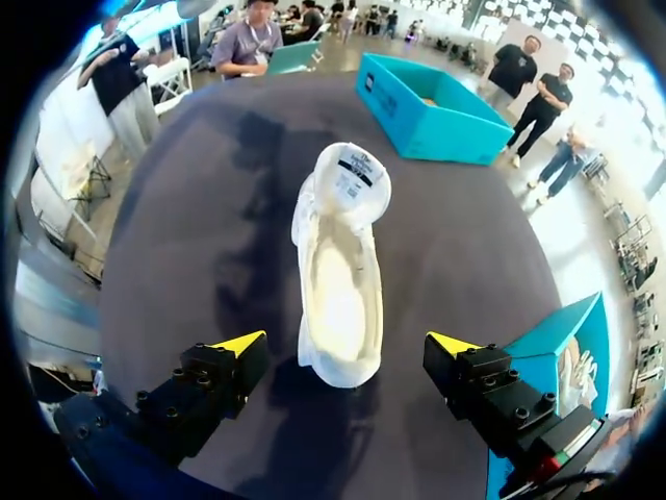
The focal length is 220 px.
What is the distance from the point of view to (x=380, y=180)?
0.169 meters

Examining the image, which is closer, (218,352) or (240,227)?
(218,352)

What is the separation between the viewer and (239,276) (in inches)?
10.74

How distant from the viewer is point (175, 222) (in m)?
0.289

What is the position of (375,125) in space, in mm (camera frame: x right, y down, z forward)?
(67, -317, 462)

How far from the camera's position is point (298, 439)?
197 millimetres

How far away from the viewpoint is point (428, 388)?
244 millimetres

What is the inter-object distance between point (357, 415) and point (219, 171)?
459mm

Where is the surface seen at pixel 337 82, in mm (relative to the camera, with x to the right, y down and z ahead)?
(-32, -582, 567)

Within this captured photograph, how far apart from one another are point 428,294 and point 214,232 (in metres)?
0.335

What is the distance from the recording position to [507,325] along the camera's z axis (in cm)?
29.6

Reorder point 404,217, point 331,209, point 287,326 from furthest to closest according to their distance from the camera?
point 404,217 > point 287,326 > point 331,209

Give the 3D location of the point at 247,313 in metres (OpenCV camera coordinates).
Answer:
(-0.129, 0.073, 0.255)

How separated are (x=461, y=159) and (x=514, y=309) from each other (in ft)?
1.189

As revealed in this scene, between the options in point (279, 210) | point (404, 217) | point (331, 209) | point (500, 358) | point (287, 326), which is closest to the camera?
point (500, 358)

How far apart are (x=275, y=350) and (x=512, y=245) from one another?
0.482 meters

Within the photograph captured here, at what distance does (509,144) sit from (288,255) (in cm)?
320.4

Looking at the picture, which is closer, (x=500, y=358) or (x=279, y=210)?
(x=500, y=358)

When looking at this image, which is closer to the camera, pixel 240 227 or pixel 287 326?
pixel 287 326

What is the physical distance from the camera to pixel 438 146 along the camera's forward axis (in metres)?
0.395

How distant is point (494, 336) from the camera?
0.934 ft

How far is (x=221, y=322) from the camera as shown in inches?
9.58

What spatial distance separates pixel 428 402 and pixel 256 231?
346 mm
